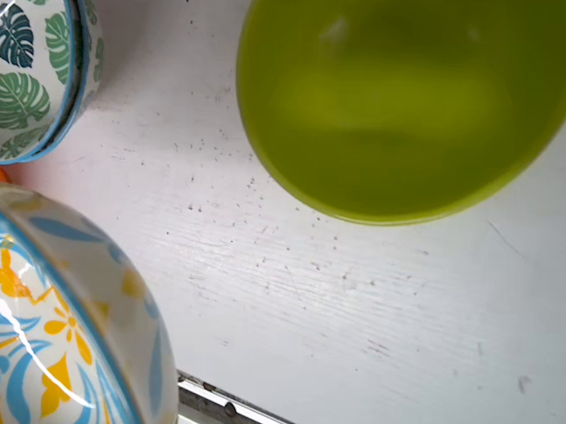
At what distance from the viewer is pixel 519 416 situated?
0.821 feet

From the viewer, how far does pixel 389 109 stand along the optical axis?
22.2 centimetres

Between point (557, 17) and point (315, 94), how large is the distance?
83 millimetres

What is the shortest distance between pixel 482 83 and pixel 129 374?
182 millimetres

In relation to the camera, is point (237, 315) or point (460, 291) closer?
point (460, 291)

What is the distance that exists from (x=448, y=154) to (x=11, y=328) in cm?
18.3

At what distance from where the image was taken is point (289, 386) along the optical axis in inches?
10.86

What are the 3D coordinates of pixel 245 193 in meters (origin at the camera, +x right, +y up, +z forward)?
(-0.023, 0.010, 0.256)

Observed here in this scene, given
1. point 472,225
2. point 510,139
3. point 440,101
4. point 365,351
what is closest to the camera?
point 510,139

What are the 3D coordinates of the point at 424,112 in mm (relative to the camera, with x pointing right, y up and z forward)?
(57, 40, 218)

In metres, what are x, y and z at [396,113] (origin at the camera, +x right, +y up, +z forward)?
(0.047, 0.041, 0.222)

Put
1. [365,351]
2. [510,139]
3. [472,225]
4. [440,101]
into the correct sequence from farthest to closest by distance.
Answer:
[365,351], [472,225], [440,101], [510,139]

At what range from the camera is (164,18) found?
244 millimetres

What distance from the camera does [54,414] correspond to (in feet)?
0.423

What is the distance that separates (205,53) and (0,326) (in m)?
0.175

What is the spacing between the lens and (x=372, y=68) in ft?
0.717

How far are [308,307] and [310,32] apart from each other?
0.450ft

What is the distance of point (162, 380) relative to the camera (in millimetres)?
88

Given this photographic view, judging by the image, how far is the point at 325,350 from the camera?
10.46 inches

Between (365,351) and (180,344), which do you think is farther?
(180,344)

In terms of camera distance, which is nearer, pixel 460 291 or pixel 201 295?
pixel 460 291

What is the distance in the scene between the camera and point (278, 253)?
0.259 m
